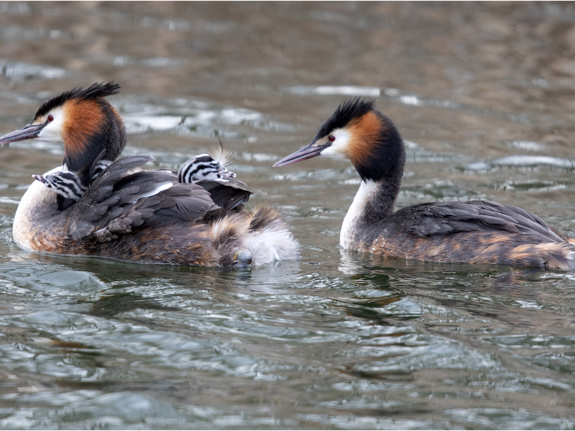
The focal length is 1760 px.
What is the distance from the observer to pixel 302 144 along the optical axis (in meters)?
19.5

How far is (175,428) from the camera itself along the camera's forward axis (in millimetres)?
7135

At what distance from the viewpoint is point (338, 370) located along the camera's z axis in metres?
8.10

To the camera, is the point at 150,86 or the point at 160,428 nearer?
the point at 160,428

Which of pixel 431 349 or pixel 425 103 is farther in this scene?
pixel 425 103

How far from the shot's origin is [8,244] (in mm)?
12552

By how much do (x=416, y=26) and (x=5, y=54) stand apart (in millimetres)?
7731

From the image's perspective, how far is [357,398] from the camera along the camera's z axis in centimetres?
756

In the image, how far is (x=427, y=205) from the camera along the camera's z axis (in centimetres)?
1243

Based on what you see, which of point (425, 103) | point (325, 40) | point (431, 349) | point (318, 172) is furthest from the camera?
point (325, 40)

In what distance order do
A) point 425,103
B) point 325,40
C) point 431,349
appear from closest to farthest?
point 431,349 → point 425,103 → point 325,40

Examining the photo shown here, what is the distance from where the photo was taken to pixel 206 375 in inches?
315

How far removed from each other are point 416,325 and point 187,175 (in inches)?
117

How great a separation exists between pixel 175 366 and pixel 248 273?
3.09 metres

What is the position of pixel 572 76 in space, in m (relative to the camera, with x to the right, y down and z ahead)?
(4.35, -2.12, 26.91)

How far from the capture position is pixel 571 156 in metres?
18.9

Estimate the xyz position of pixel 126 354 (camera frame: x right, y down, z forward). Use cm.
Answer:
(-77, 66, 838)

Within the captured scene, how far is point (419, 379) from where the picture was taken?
795 cm

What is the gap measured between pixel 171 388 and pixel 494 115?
15.3m

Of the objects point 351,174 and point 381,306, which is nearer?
point 381,306

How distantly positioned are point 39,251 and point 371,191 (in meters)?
2.56

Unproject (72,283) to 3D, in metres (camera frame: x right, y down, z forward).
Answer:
(-1.29, 0.40, 10.50)

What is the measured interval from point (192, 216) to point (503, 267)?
204 centimetres
